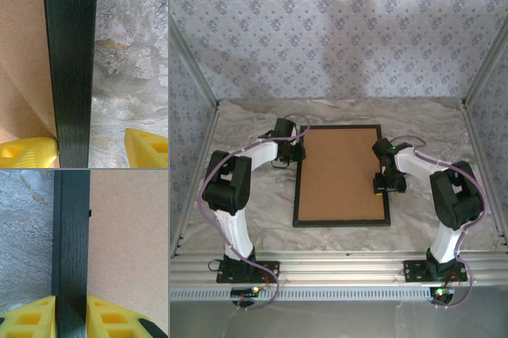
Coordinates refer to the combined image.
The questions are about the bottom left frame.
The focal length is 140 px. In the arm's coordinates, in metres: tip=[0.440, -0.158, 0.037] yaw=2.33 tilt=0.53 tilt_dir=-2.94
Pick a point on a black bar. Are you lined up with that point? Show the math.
Black bar: pixel (71, 236)
Where the gripper would land: (71, 304)
Offset right in the picture ≈ 0.000 m
Offset up in the picture ≈ 0.043 m
Picture right, in the arm's axes = (cos(yaw), sin(yaw)) = (cos(2.33), sin(2.33)) = (-0.688, 0.725)
Picture up, in the arm's axes = (-sin(yaw), cos(yaw)) = (-0.725, -0.688)
Move = offset right × picture right + offset up × picture up = 0.000 × (-0.688, 0.725) + 0.043 × (-0.725, -0.688) = (-0.031, -0.030) m
Target = tip + move = (0.440, -0.158) + (-0.031, -0.030) = (0.409, -0.188) m
Length of the move = √((-0.031)² + (-0.030)²) = 0.043 m
Lined up (within 0.02 m)? 0.043 ≥ 0.02, so no
